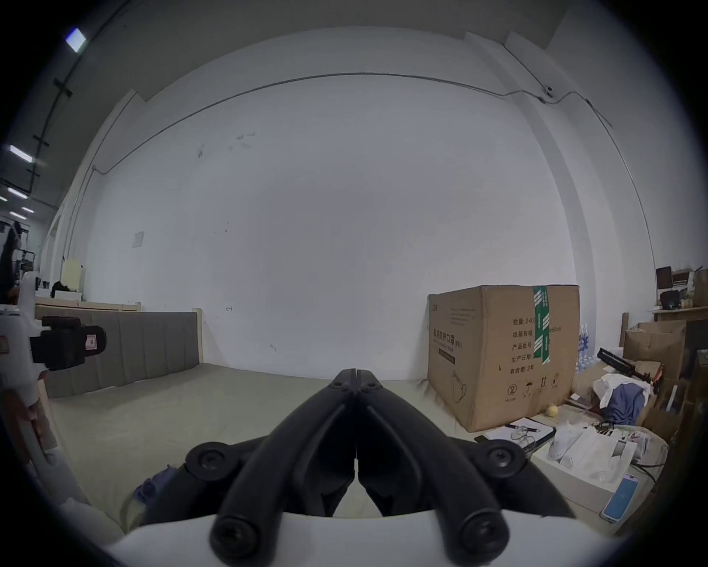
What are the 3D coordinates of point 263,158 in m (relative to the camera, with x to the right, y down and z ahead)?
(-0.700, -0.972, 1.346)

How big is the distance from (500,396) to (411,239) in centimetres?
96.1

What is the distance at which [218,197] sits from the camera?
1.328m

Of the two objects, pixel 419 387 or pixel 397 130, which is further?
pixel 397 130

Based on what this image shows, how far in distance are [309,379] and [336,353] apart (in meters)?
0.225

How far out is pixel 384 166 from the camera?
128.8 cm

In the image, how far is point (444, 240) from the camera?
3.974 feet

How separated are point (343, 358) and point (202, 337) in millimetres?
1018

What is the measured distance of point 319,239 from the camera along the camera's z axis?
1.251 metres

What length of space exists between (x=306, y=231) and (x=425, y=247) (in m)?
0.739

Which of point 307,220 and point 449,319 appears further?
point 307,220

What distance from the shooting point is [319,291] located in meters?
1.216

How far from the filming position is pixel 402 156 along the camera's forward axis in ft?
4.236

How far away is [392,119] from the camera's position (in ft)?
4.389

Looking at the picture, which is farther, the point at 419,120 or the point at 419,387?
the point at 419,120

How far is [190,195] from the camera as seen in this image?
135.1cm

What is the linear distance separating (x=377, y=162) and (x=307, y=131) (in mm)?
646

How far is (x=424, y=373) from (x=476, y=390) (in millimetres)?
623

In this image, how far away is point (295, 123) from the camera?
1.374m

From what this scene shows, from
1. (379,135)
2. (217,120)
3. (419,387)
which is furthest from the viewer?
(217,120)

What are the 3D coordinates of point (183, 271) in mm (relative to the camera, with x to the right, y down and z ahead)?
(-1311, -99, 1274)

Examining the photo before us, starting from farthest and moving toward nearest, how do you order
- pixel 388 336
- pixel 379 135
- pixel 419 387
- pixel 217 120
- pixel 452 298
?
pixel 217 120 > pixel 379 135 > pixel 388 336 > pixel 419 387 > pixel 452 298

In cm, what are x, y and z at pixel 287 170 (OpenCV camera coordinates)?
(-47.4, -81.5, 132.1)
